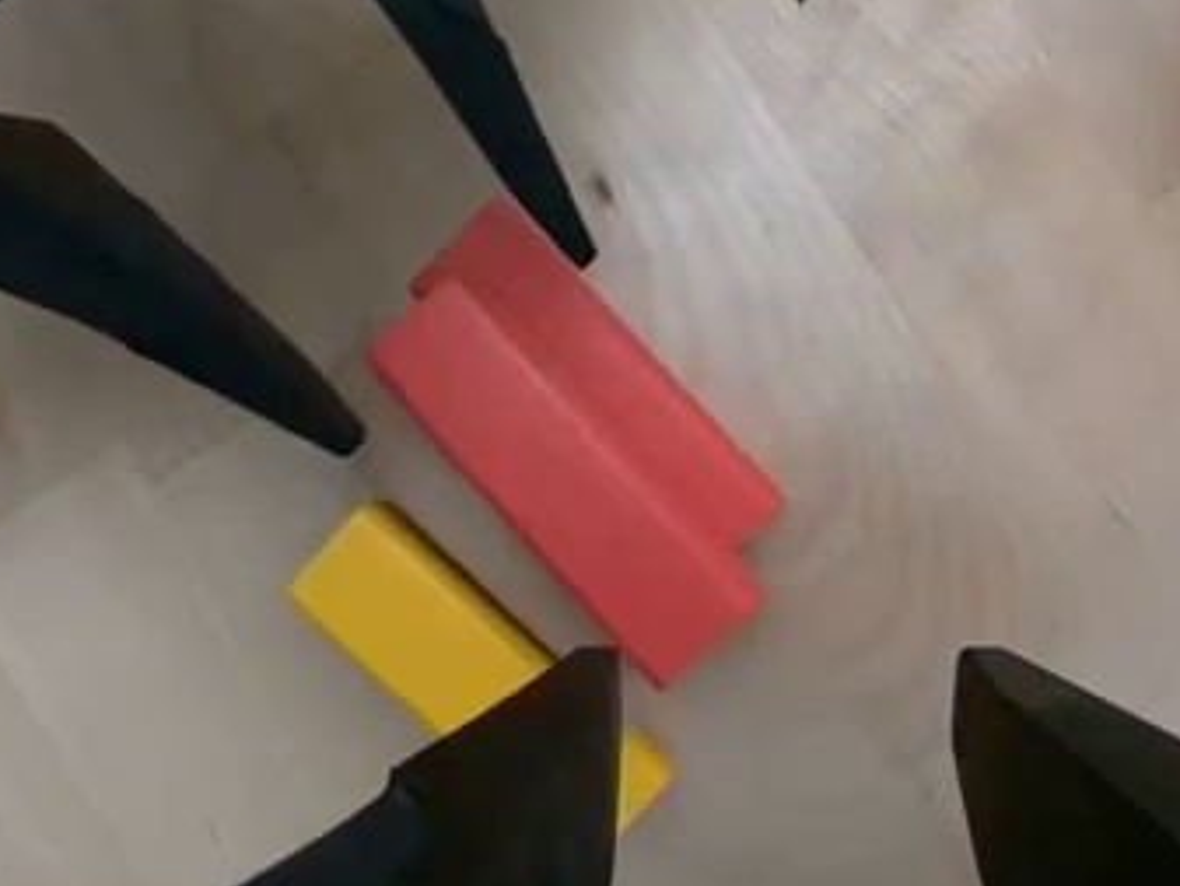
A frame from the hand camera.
In the photo, is the yellow block at pixel <400, 607> further right or further left than the red block at pixel <667, 590>?
left
In the robot's view, is the red block at pixel <667, 590> wider than 0.3 inches? Yes or no?
yes
